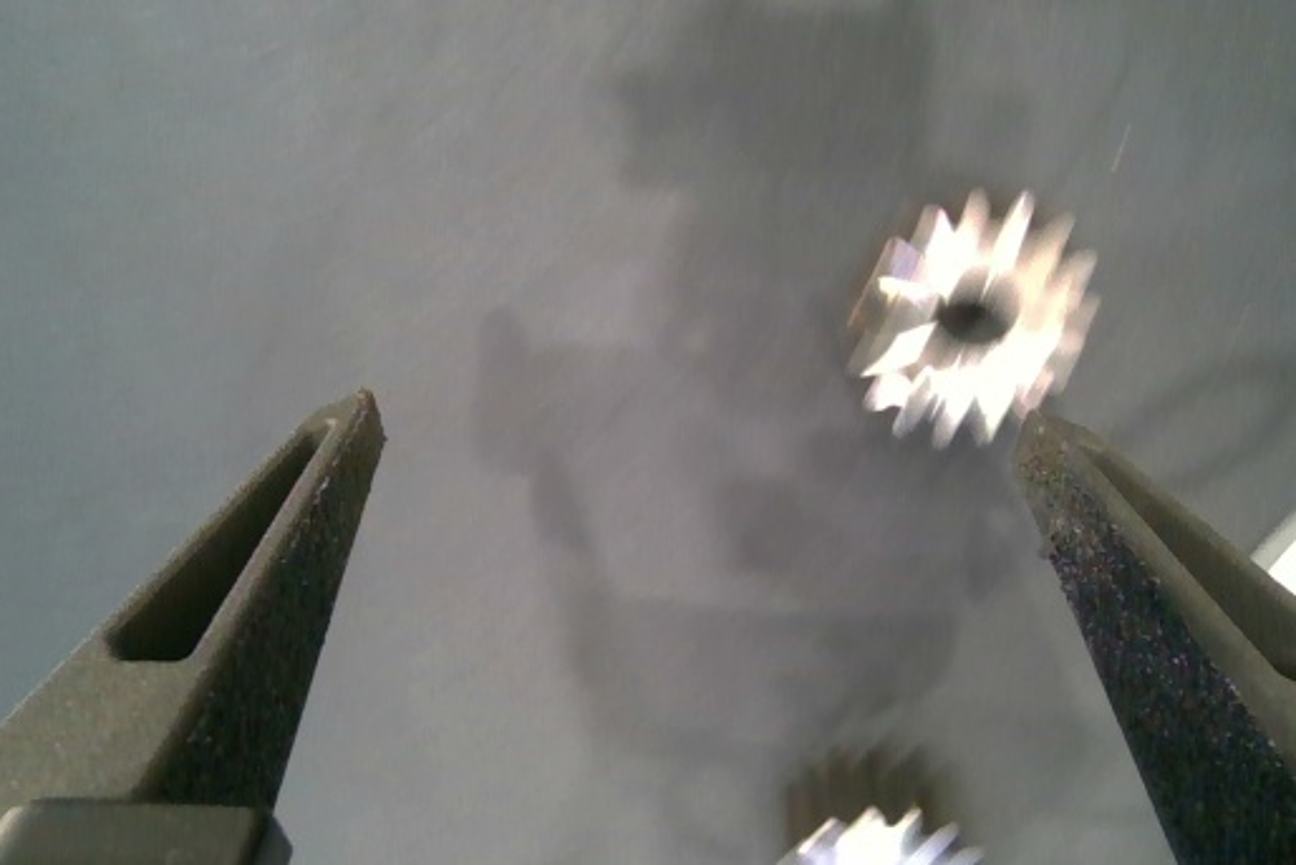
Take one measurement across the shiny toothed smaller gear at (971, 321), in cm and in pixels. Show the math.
Actual size ≈ 5.1 cm
Edges: (922, 421), (1033, 200)
Size in pixels = √((1033 − 922)² + (421 − 200)²) = 247 px
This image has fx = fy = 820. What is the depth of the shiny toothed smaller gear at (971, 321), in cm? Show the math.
Distance = focal length × actual size / size in pixels = 820 × 5.1 / 247 = 16.9 cm
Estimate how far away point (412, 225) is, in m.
0.19
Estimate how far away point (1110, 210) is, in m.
0.16
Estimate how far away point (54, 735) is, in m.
0.07
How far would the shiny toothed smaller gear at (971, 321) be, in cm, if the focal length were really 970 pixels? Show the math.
Distance = focal length × actual size / size in pixels = 970 × 5.1 / 247 = 20.0 cm
